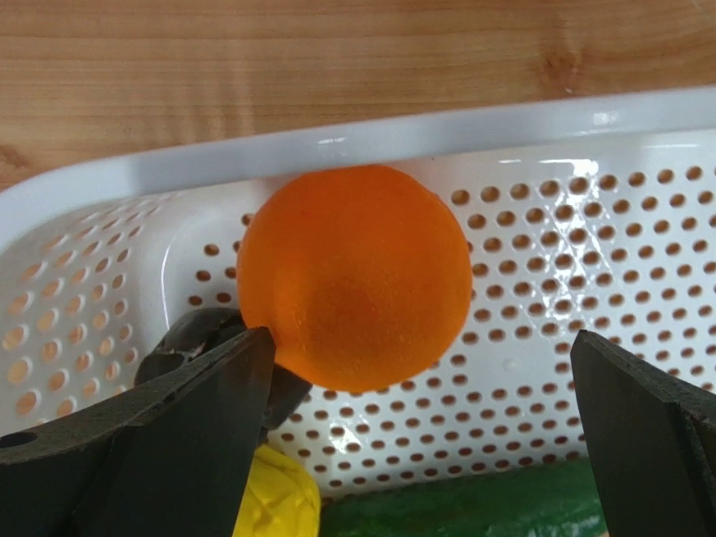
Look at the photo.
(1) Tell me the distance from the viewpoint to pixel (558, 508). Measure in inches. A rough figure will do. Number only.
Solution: 9
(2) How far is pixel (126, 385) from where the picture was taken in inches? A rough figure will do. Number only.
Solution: 9
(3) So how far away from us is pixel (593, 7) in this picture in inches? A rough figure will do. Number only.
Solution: 7
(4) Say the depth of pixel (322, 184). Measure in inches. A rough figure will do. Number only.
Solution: 6
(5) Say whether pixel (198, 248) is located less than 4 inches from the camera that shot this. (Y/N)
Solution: N
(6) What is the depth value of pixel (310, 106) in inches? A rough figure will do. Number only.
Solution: 8
